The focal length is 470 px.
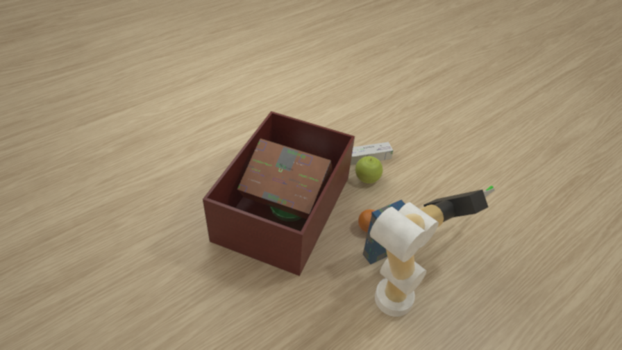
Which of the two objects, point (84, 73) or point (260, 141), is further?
point (84, 73)

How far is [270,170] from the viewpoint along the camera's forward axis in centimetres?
125.2

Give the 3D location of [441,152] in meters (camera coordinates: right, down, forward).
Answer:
(0.428, -0.074, 1.550)

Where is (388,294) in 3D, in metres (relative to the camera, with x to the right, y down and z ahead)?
(0.182, 0.280, 1.110)

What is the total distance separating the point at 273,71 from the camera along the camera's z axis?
1831 mm

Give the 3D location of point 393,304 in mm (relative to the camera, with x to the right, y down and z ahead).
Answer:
(195, 304, 1109)

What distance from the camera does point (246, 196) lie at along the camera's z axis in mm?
1289

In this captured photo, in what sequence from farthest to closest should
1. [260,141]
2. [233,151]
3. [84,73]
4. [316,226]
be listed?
[84,73], [233,151], [260,141], [316,226]

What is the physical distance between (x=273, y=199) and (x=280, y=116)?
0.913 feet

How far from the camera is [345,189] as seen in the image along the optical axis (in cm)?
140.8

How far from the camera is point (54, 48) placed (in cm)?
185.7

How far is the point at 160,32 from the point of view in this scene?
6.518 ft

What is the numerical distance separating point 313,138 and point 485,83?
0.863 m

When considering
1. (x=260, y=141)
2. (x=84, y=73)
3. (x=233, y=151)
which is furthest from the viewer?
(x=84, y=73)

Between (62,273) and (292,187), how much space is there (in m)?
0.603

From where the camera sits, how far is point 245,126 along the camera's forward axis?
62.51 inches

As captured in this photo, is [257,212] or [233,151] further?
[233,151]

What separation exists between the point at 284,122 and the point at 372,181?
311 millimetres

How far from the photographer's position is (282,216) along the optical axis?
4.149 feet

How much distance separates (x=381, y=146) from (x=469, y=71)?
66.8 cm

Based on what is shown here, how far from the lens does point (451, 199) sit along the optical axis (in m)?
1.126

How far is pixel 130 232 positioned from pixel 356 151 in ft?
2.297
